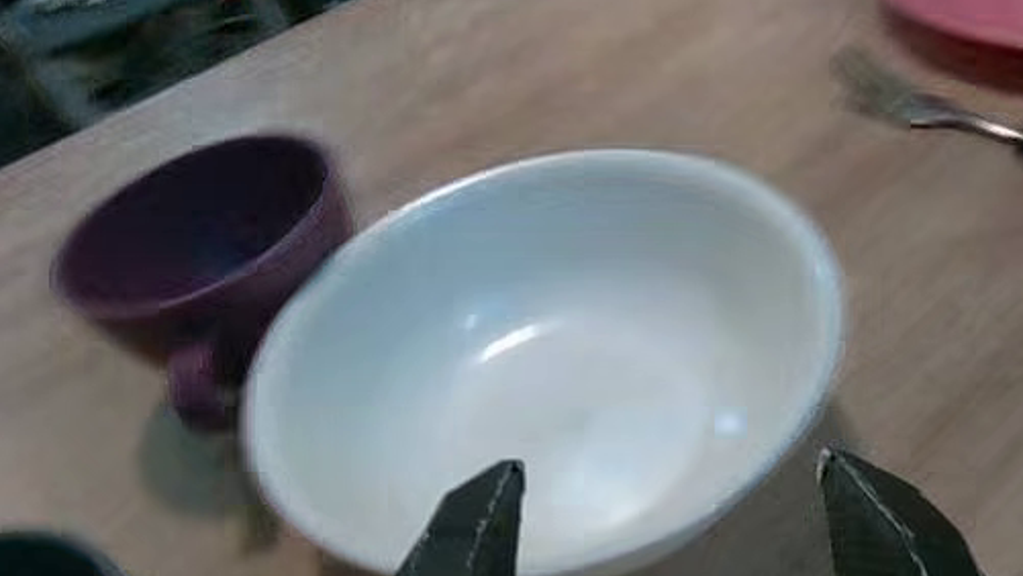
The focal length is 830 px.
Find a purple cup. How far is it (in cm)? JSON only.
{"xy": [182, 266], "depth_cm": 30.5}
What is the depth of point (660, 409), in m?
0.245
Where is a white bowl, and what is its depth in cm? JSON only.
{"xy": [613, 321], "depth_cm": 26.9}
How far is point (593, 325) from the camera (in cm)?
27.0
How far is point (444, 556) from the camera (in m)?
0.080
